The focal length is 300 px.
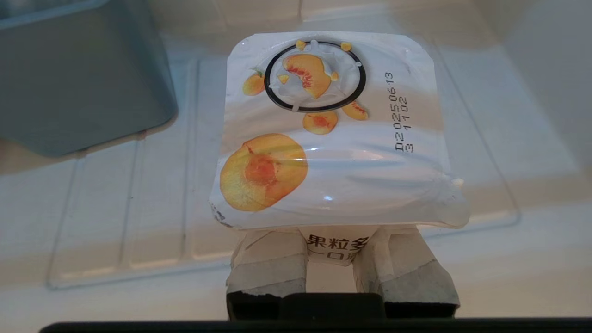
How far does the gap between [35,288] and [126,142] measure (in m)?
0.141

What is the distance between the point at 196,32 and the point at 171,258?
25.9 centimetres

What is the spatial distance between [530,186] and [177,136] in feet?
1.067

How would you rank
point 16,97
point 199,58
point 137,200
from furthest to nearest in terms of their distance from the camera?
1. point 199,58
2. point 137,200
3. point 16,97

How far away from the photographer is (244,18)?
1.182 ft

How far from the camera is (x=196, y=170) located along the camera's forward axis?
0.927 feet

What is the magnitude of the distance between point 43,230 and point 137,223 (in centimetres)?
8.5

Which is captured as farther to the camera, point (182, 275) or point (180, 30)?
point (180, 30)

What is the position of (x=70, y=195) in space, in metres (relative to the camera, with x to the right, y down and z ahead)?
(-0.211, 0.026, 0.278)

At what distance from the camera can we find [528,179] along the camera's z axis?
25.9 cm

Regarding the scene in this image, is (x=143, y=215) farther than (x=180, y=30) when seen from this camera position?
No

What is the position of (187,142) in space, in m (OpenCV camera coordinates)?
(-0.107, -0.025, 0.294)

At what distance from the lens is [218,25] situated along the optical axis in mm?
355

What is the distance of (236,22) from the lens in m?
0.356

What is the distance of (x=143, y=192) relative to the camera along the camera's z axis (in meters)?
0.277

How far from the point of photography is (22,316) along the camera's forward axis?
0.236 meters

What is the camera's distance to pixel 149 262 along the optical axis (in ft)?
0.818
